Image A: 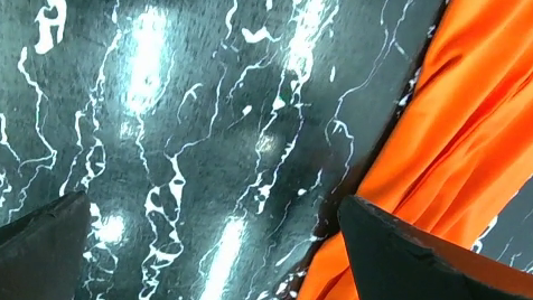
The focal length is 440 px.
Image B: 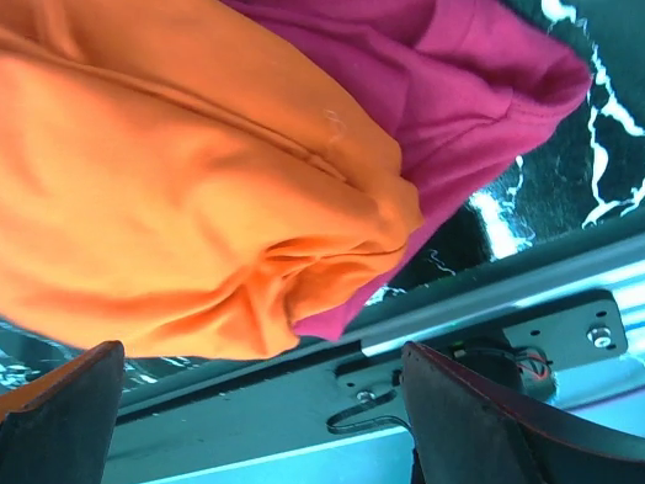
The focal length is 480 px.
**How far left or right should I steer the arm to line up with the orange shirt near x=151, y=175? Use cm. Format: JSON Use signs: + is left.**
{"left_cm": 4.4}

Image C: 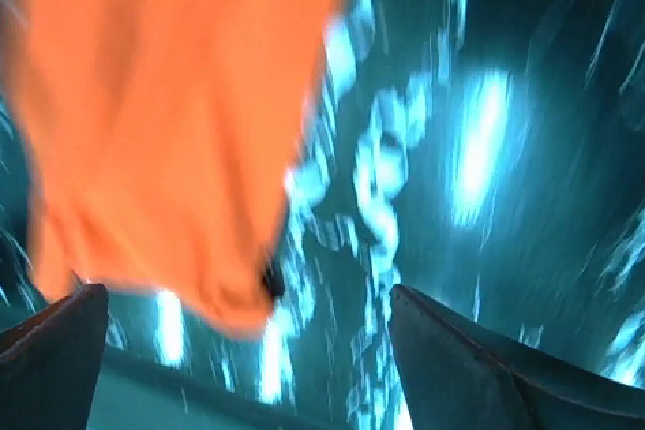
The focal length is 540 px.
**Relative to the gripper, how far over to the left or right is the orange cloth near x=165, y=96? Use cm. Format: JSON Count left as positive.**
{"left_cm": 4.3}

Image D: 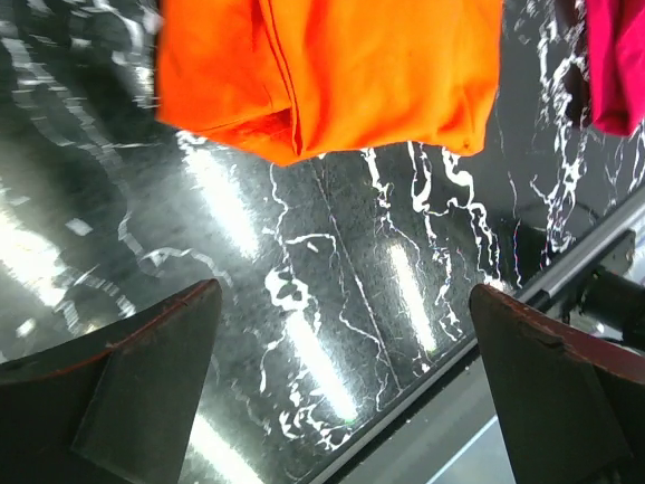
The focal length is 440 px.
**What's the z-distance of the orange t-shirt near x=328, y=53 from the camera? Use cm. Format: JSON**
{"value_cm": 23.6}

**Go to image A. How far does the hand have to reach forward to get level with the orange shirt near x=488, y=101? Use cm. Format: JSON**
{"value_cm": 14.4}

